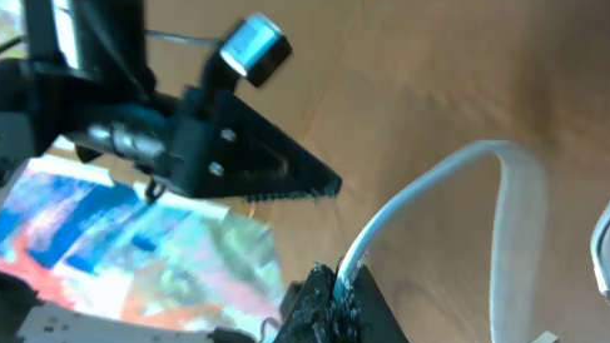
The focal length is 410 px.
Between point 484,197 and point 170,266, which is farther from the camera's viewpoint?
point 170,266

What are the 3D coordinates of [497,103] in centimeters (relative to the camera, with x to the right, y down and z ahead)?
(20.1, -7.1, 40.8)

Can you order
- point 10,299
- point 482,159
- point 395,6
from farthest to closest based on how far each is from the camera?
point 395,6
point 10,299
point 482,159

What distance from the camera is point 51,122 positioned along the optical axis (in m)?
0.288

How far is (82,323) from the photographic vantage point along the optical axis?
457 millimetres

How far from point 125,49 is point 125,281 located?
3.123 feet

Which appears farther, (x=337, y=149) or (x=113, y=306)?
(x=113, y=306)

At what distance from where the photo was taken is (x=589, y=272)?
274 millimetres

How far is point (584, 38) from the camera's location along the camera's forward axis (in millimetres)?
332

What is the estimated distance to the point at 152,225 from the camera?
3.472 ft

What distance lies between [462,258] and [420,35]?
1.216 ft

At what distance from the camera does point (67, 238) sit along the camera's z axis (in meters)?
1.029

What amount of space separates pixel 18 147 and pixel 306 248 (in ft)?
1.802

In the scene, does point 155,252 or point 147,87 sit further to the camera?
point 155,252

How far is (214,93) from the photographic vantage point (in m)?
0.276

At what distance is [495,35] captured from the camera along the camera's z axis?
445mm

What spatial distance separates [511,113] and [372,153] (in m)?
0.272

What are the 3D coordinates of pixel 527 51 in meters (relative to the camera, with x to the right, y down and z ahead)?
(0.225, -0.121, 0.389)

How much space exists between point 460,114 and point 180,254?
2.811 ft

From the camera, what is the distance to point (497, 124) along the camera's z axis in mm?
399

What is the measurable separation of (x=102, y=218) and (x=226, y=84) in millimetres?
880

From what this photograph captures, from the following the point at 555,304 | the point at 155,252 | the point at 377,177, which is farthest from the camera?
the point at 155,252

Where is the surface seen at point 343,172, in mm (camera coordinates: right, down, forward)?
(71, 0, 723)
